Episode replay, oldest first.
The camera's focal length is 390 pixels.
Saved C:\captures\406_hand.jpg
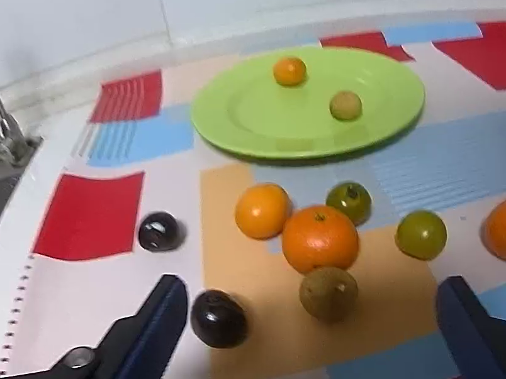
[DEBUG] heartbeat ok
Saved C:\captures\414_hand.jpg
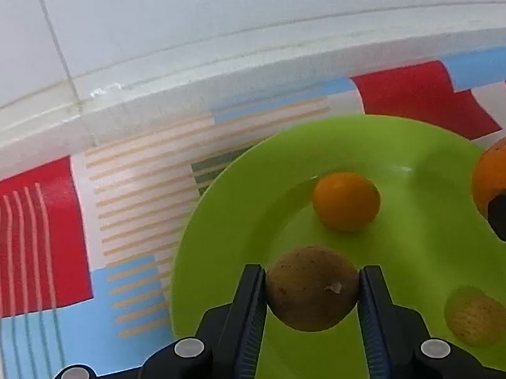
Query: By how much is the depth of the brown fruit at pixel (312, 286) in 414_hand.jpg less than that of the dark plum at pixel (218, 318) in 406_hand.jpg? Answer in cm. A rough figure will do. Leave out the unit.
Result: 7
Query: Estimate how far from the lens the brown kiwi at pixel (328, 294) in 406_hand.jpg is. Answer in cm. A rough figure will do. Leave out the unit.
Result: 18
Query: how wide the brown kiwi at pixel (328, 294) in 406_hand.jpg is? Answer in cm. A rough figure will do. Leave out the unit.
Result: 3
